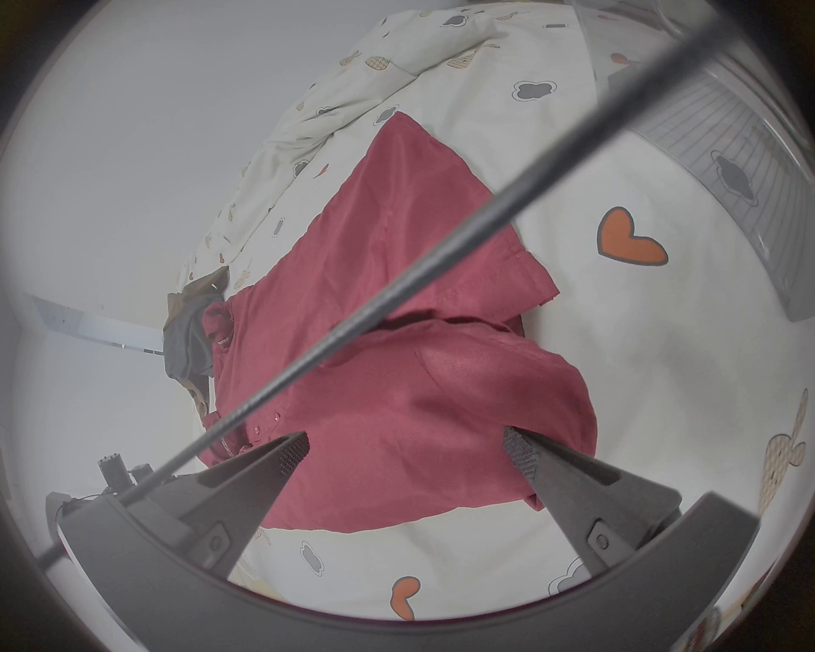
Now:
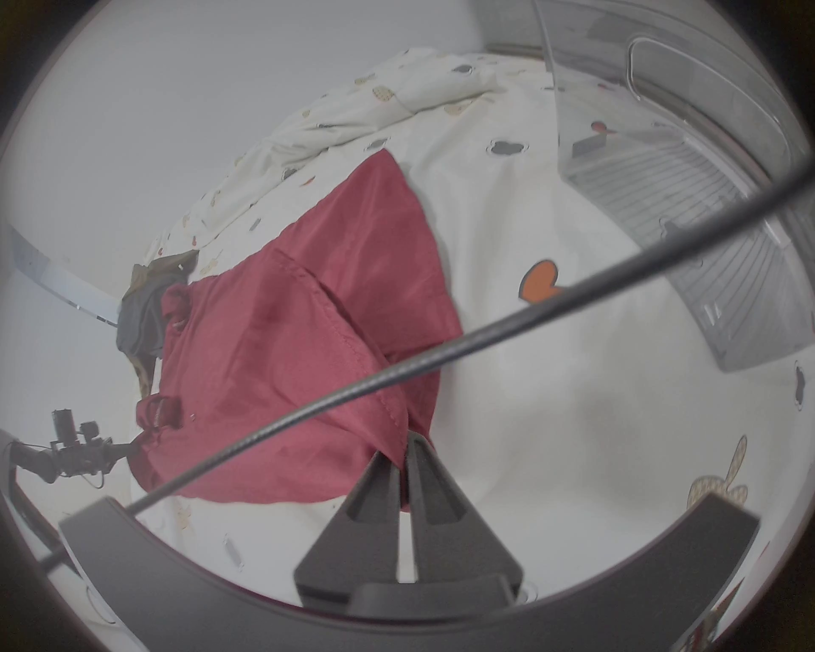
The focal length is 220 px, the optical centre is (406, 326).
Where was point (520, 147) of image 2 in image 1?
[547, 87]
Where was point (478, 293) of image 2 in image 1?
[552, 252]
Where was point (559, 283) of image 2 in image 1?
[638, 233]
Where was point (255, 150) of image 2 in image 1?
[260, 155]
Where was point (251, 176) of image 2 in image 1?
[262, 181]
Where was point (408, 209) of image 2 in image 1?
[449, 171]
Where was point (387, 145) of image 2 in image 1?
[400, 110]
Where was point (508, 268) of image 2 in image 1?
[579, 220]
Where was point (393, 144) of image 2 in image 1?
[405, 108]
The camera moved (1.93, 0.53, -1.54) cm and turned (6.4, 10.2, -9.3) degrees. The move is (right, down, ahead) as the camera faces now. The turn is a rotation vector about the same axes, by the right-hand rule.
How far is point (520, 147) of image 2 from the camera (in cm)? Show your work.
In image 1: (547, 87)
Lens distortion: too large to triangulate
Estimated depth ≈ 17.8 cm
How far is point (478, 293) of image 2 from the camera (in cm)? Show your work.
In image 1: (552, 252)
Lens distortion: too large to triangulate
Estimated depth ≈ 13.5 cm
